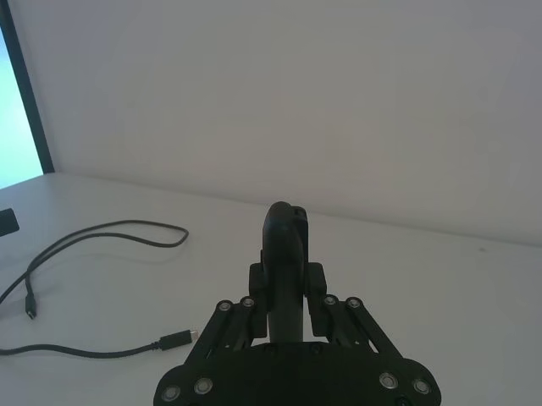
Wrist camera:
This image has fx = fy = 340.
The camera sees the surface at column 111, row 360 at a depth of 30 cm.
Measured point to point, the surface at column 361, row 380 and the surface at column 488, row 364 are 27 cm apart.
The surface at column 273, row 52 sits 50 cm from the camera.
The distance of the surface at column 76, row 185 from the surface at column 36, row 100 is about 21 cm.
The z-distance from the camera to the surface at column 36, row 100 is 70 cm.
